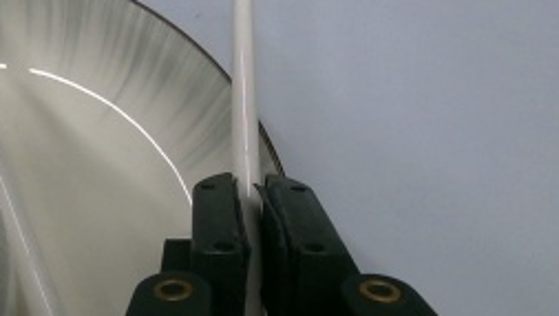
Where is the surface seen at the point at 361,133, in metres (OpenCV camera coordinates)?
(0.027, -0.008, 0.170)

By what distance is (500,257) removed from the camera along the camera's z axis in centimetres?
16.2

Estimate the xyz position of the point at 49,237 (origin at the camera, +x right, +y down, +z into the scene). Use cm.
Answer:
(-6.5, 2.2, 12.7)

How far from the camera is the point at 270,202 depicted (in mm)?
98

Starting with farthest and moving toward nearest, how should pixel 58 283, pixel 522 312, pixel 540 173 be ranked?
1. pixel 540 173
2. pixel 522 312
3. pixel 58 283

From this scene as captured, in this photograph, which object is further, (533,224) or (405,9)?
(405,9)

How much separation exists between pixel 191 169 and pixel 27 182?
0.048m

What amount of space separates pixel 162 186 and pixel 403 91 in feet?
0.308

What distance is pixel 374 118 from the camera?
6.82 inches

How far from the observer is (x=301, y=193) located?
0.326ft

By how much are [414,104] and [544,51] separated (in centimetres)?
6.0

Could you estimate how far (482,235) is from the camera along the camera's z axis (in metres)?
0.164

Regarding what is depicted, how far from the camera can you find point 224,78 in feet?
0.426

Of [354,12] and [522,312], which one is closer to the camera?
[522,312]

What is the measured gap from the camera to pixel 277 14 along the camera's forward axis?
182mm

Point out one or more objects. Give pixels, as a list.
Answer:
- white chopstick (244, 65)

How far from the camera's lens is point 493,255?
162 mm

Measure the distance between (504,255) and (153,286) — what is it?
130 millimetres
